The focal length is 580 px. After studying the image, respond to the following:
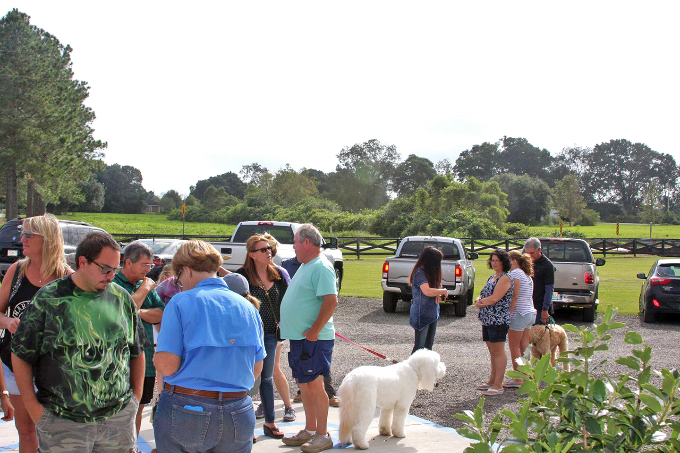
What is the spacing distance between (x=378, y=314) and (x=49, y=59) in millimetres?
35033

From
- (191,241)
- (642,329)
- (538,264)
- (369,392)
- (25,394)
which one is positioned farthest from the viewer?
(642,329)

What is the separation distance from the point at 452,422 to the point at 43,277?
3.87 m

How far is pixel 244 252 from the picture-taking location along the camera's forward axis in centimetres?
1270

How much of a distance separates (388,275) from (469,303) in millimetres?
3035

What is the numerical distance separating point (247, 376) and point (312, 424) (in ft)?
6.59

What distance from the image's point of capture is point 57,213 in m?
79.5

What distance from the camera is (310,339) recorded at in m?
4.55

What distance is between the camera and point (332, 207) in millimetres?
63094

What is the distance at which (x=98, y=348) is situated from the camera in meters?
2.79

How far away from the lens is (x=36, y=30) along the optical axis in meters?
41.6

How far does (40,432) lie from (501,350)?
4.89 m

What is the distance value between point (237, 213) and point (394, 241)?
3927 centimetres

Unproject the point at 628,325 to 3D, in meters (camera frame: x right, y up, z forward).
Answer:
(6.06, -2.09, 12.25)

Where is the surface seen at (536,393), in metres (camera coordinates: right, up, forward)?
(0.71, -0.60, 2.11)

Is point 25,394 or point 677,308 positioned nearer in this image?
point 25,394

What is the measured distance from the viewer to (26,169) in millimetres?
36781

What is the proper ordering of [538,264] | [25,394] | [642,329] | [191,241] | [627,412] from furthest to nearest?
1. [642,329]
2. [538,264]
3. [191,241]
4. [25,394]
5. [627,412]

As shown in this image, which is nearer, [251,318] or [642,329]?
[251,318]

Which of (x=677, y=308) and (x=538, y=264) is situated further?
(x=677, y=308)

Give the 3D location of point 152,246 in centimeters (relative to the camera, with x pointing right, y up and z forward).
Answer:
(-477, -50, 1484)

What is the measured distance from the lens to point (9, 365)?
3.48m

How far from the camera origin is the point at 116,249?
294 centimetres
